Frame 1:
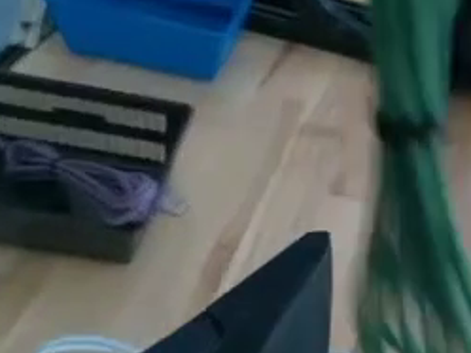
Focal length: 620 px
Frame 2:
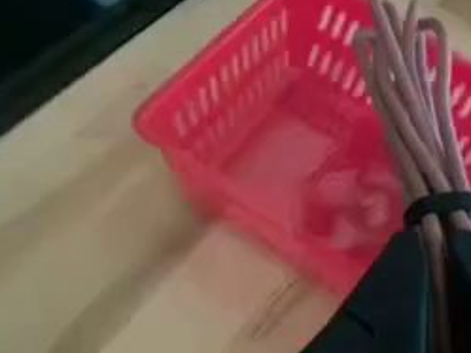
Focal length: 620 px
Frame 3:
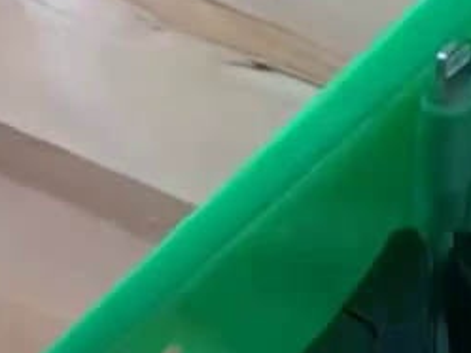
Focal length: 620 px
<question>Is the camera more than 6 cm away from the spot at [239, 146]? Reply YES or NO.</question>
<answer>YES</answer>
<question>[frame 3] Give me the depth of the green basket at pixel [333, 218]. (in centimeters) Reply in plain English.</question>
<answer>12.7 cm, roughly.</answer>
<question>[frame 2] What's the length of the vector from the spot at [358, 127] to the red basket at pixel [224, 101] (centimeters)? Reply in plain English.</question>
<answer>The distance is about 7.0 cm.</answer>
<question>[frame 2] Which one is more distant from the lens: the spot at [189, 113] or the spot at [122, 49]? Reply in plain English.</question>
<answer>the spot at [122, 49]</answer>
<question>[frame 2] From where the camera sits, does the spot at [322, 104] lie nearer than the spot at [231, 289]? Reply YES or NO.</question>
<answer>NO</answer>
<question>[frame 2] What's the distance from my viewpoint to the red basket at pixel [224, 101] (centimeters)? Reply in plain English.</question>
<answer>Its depth is about 26.8 cm.</answer>
